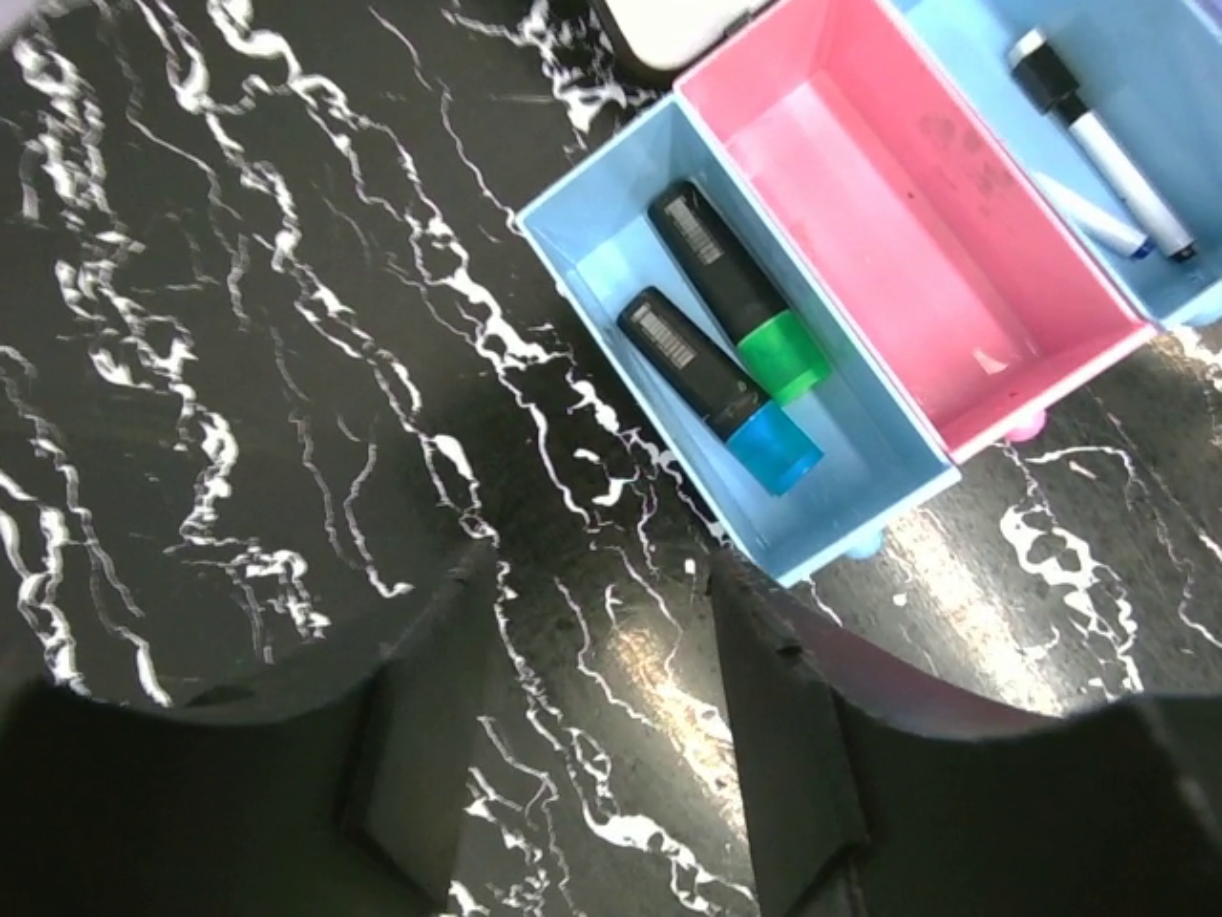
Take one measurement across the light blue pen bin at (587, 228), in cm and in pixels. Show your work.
Physical span ≈ 16.9 cm
Edge pixels: (587, 160), (871, 541)
Span in the image = √((871 − 587)² + (541 − 160)²) = 475 px
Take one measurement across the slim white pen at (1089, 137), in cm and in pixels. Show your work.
Physical span ≈ 11.1 cm
Edge pixels: (1017, 42), (1184, 261)
Span in the image = √((1184 − 1017)² + (261 − 42)²) = 275 px
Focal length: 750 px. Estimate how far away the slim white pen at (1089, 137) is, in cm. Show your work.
Distance from the camera = focal length × physical span / span in the image = 750 × 11.1 / 275 = 30.3 cm
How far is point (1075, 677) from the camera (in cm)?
30.4
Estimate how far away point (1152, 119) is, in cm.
28.1
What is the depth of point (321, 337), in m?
0.37
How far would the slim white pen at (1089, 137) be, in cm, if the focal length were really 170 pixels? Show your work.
Distance from the camera = focal length × physical span / span in the image = 170 × 11.1 / 275 = 6.9 cm
